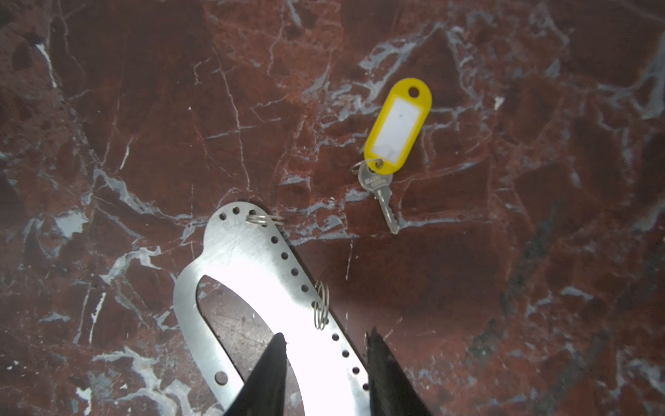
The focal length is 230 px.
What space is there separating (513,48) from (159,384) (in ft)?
0.86

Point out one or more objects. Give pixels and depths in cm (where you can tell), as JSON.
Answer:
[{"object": "silver key", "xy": [385, 201], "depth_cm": 12.4}, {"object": "keyring", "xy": [251, 259]}, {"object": "yellow tag", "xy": [397, 123], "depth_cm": 12.0}]

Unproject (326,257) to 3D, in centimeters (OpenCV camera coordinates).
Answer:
(0.1, 2.5, 13.0)

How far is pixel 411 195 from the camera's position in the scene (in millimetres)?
125

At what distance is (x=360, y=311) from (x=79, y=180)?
183 mm

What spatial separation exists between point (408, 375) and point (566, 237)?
0.347ft

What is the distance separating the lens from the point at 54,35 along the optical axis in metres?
0.14

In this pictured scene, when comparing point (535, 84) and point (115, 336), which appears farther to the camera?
point (115, 336)

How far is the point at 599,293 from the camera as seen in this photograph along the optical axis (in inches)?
4.65

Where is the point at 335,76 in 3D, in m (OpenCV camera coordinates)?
(0.006, -0.067, 0.127)

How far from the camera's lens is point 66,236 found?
14.4 centimetres

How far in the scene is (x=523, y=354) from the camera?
0.12 meters

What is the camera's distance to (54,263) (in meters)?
0.15

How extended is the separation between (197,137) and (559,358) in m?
0.22

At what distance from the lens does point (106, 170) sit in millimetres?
141

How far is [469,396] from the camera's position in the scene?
0.12 m

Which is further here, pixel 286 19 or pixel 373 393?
pixel 286 19

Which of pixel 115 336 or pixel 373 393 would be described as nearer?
pixel 373 393
